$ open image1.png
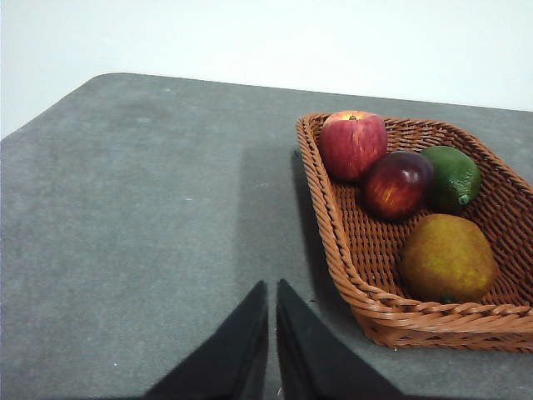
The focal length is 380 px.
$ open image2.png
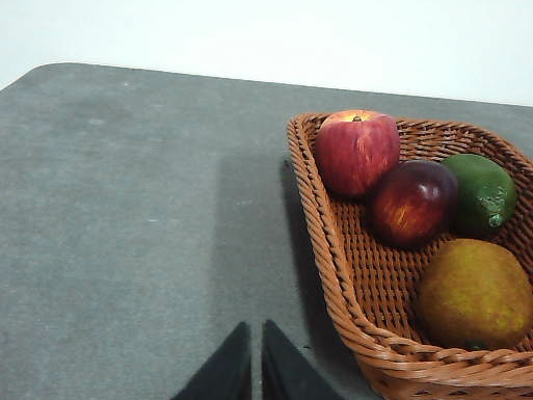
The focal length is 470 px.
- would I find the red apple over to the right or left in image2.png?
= right
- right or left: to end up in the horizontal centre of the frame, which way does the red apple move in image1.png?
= left
